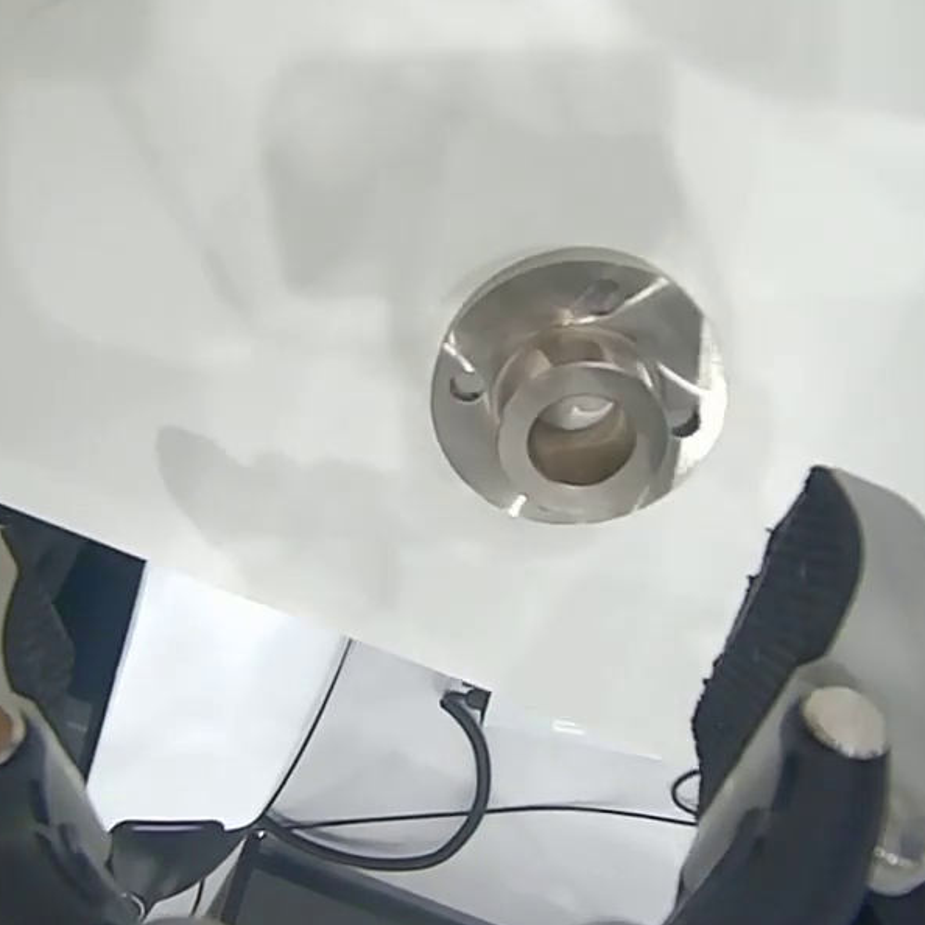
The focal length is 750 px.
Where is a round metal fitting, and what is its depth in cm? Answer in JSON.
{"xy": [576, 380], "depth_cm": 12.8}
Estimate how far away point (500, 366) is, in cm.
13.8
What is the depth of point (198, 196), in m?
0.14
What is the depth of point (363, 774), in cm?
106.7
